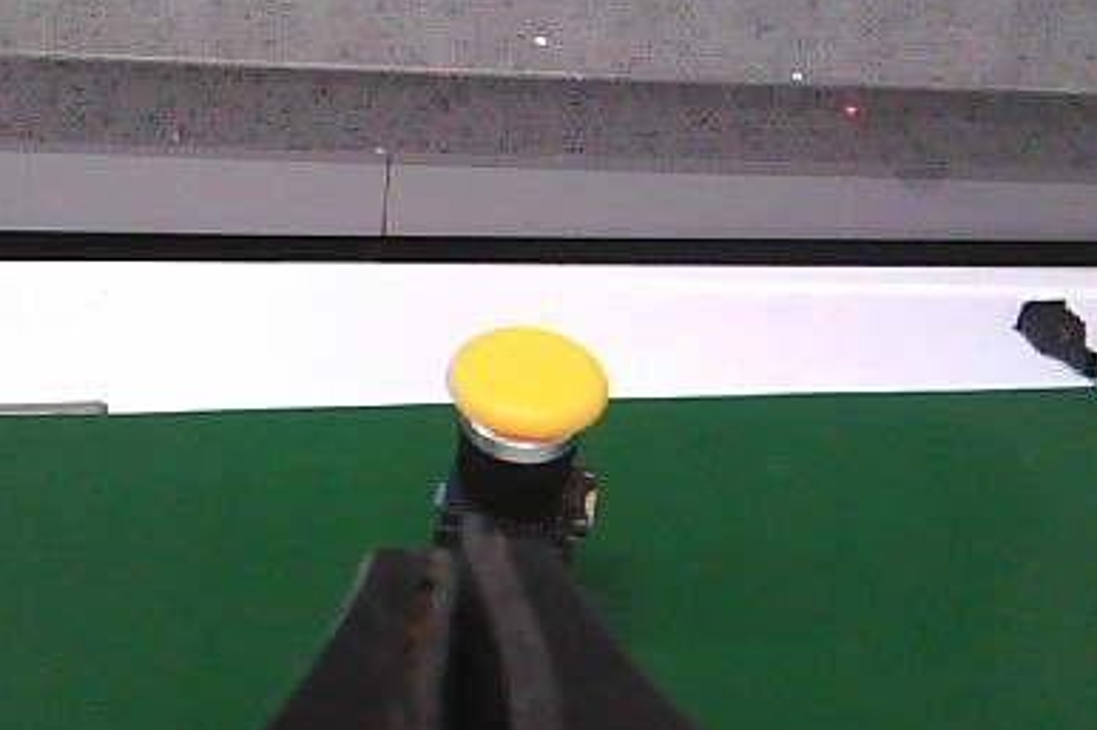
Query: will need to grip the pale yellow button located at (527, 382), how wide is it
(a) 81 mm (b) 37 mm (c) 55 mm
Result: b
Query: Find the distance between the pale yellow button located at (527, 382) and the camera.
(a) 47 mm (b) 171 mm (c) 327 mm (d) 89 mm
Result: c
